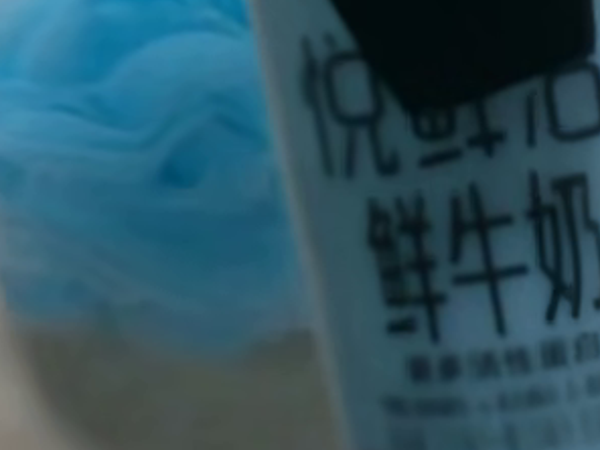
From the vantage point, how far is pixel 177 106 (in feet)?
1.04

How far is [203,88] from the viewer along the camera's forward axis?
1.040 ft

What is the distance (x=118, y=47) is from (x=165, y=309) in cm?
7.1

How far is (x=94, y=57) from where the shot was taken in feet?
1.06

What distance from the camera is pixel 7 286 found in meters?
0.37

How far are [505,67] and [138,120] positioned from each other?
0.18 meters

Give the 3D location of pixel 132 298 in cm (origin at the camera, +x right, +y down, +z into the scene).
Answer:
(-4.6, 2.0, 34.3)

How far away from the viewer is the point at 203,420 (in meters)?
0.38

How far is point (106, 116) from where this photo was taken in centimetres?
32.2

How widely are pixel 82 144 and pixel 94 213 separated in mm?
18

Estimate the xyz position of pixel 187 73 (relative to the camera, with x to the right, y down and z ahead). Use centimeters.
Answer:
(-2.9, -3.9, 31.8)

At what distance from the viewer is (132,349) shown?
391 millimetres

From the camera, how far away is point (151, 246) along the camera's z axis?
32.8cm

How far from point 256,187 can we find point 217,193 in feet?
0.03

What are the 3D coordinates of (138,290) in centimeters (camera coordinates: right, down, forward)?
(-4.3, 1.8, 33.6)

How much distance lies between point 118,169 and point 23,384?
101 millimetres

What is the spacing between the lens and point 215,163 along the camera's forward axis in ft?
1.05
